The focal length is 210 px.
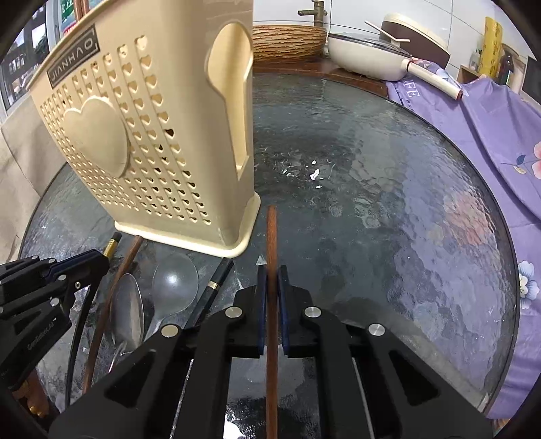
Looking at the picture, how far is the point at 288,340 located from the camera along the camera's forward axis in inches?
2.51

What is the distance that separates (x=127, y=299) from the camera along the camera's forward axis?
3.95 inches

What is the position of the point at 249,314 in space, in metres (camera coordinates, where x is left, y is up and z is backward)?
(0.008, -0.039, -0.077)

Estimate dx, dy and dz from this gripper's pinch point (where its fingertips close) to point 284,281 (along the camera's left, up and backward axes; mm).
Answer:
(-6, 5, 28)

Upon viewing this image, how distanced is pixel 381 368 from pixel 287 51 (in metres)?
0.72

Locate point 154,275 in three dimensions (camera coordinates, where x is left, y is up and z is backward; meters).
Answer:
(0.079, -0.039, -0.123)

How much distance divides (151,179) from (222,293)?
0.270ft

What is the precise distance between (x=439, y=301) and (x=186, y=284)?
18.4 centimetres

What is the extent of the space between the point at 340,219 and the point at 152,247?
0.15 m

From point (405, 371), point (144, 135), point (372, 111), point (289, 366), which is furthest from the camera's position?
point (372, 111)

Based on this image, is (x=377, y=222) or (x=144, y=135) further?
(x=377, y=222)

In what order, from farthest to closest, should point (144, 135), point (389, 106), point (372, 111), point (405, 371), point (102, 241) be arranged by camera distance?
point (389, 106), point (372, 111), point (102, 241), point (144, 135), point (405, 371)

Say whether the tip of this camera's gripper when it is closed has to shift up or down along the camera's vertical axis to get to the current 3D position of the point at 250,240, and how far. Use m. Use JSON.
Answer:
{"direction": "up", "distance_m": 0.020}

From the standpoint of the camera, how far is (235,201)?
116 millimetres

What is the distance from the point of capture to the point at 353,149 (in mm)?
224

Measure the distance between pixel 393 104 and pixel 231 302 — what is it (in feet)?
1.57

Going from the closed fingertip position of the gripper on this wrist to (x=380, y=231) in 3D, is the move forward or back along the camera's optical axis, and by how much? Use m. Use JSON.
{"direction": "forward", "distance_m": 0.024}

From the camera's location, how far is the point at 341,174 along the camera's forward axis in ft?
0.64

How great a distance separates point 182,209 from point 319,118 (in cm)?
25.0

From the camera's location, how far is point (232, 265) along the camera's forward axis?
0.14m

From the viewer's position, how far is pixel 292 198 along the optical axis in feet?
0.58

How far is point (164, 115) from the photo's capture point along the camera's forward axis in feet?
0.20

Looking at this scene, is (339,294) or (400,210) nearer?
(339,294)

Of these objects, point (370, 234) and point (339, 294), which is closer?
point (339, 294)

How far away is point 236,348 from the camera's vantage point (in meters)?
0.06

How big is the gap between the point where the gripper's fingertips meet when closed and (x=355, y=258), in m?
0.06

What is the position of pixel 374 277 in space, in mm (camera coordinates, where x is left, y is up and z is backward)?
(-74, -42, -130)
